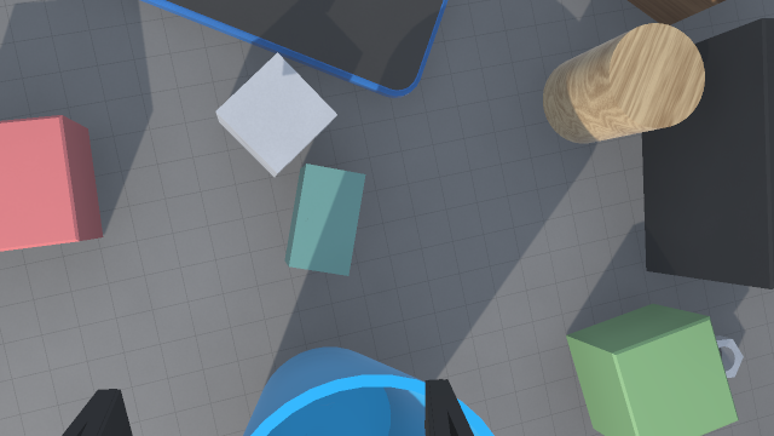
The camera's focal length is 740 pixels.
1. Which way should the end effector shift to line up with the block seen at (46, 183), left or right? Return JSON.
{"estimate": "left"}
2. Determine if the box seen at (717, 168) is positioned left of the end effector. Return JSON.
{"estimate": false}
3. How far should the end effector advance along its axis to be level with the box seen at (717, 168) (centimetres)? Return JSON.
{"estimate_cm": 10.7}
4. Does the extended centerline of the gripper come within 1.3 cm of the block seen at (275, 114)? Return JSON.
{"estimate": false}
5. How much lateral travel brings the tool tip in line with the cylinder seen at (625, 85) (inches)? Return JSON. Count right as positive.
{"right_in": 4.2}
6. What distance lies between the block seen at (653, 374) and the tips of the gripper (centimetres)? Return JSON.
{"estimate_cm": 15.7}
